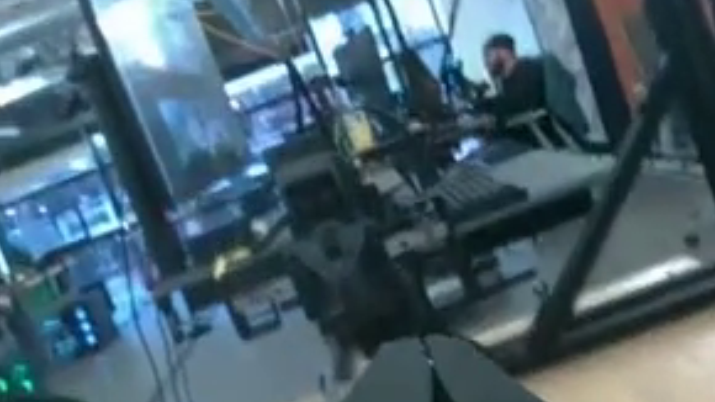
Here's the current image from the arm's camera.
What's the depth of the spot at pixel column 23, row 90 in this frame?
That's 5.263 m.
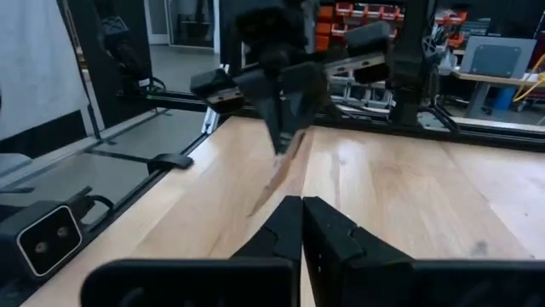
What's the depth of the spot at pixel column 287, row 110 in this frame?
That's 0.230 m.
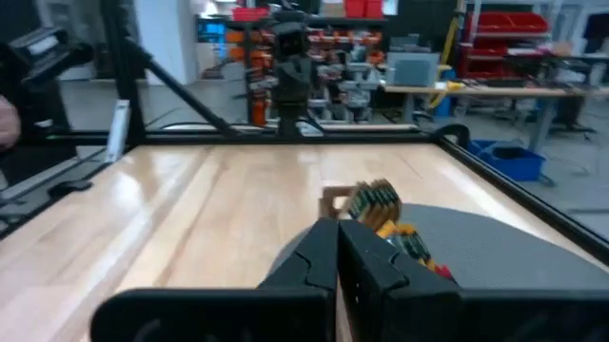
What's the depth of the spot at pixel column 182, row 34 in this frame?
That's 4.301 m.
